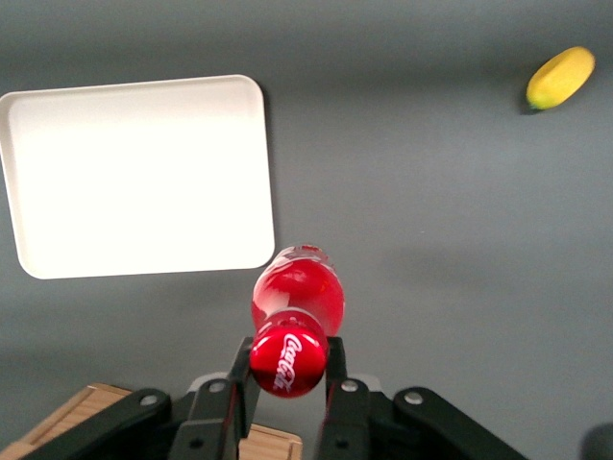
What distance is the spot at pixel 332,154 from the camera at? 51.5 centimetres
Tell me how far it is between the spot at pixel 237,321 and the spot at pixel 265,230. 14.4 centimetres
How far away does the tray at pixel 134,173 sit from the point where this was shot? 52.9 centimetres
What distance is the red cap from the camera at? 12.5 centimetres
